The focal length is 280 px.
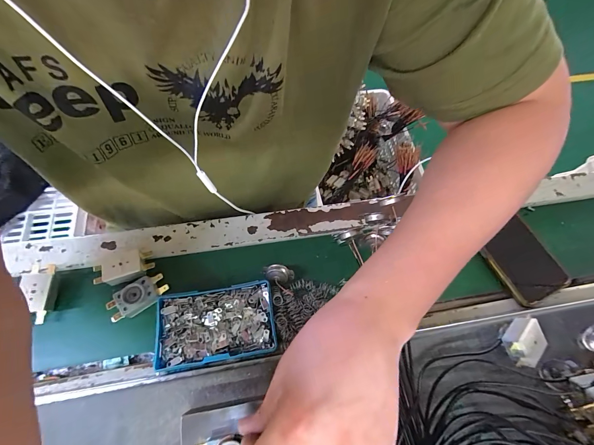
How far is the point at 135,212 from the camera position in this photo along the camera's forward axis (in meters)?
0.362

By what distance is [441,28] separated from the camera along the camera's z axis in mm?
182

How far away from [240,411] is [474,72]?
0.999 ft

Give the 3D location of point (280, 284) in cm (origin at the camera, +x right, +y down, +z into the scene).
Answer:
(-1.8, 6.8, 31.1)

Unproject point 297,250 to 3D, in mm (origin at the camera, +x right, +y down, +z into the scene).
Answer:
(0, 34, 346)

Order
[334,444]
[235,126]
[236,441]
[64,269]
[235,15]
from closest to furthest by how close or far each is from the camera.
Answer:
[334,444] → [235,15] → [236,441] → [235,126] → [64,269]

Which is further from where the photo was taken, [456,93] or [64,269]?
[64,269]

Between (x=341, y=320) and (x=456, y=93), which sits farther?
(x=456, y=93)

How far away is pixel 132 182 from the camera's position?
0.956 feet

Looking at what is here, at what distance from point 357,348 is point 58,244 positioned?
0.352 m

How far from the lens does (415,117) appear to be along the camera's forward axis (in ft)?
2.964

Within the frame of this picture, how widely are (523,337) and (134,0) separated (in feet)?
1.275

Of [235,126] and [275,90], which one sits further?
[235,126]

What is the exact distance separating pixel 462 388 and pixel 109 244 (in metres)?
0.382

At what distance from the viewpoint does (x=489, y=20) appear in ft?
0.579

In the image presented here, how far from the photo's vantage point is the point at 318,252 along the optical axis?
34.6cm

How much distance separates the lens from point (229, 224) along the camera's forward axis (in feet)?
1.149

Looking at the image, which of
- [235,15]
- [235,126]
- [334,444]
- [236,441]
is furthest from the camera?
[235,126]

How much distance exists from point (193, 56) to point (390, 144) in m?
0.922

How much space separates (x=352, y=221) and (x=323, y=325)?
190 mm

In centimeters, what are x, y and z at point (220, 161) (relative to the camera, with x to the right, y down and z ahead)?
(-8.5, -6.8, 31.5)

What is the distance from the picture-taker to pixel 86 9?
164 mm

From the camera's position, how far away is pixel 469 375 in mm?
269
